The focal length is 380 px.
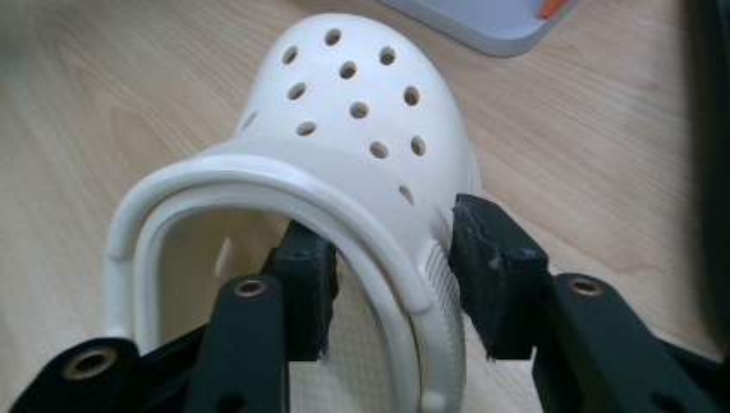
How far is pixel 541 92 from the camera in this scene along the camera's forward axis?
209mm

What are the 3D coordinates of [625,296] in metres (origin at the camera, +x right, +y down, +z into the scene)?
(0.108, 0.037, 0.153)

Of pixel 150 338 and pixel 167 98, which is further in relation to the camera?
pixel 167 98

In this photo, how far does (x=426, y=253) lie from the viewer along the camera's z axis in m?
0.081

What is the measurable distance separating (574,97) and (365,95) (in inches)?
5.46

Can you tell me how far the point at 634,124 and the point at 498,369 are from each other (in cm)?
14.5

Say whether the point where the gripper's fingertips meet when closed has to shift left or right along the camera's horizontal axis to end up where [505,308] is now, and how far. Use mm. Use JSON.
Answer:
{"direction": "right", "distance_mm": 19}

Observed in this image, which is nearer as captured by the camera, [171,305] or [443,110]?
[171,305]

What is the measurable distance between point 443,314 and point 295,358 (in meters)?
0.031

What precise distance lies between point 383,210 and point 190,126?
19.0cm

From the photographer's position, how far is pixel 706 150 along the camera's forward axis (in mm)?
174

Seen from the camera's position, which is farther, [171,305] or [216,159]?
[171,305]

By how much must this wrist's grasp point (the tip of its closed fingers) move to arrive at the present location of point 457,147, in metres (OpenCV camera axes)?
(0.021, -0.026, 0.008)

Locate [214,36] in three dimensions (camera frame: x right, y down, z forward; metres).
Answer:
(-0.106, -0.120, 0.263)

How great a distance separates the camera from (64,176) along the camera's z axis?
219 millimetres

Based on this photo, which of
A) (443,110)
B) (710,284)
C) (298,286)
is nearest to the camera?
(298,286)

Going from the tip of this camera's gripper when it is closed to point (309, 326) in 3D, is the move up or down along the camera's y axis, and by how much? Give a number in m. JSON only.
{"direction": "down", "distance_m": 0.017}

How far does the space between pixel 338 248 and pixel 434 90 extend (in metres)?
0.077

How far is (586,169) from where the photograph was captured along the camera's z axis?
0.600 ft

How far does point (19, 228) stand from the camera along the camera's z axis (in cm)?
20.5

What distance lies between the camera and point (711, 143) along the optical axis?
17.2 centimetres

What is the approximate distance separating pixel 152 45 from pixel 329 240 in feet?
0.878

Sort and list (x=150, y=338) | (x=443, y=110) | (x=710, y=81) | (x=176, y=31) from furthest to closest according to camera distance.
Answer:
(x=176, y=31), (x=710, y=81), (x=443, y=110), (x=150, y=338)

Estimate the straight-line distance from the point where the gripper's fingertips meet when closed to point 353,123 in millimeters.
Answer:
36

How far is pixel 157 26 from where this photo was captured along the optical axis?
0.909 ft

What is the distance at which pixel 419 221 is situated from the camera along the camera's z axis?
0.281 feet

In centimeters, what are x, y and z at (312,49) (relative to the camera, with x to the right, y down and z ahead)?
(-2.1, -6.2, 14.8)
